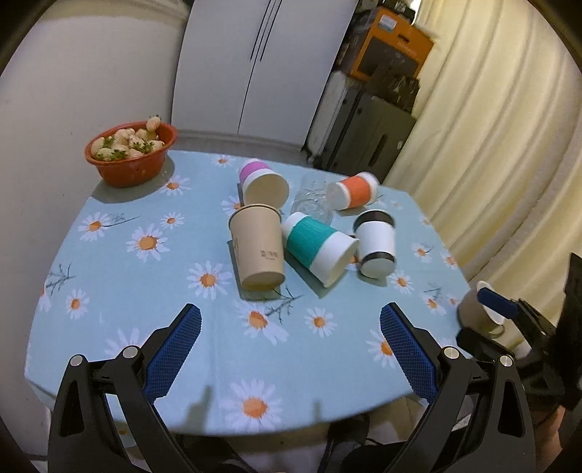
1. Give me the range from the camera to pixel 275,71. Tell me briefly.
45 in or so.
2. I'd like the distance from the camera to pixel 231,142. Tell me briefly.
Close to 58 in.
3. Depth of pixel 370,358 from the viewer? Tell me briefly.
10 in.
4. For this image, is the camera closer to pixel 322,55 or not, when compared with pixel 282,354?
no
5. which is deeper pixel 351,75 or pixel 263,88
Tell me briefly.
pixel 263,88
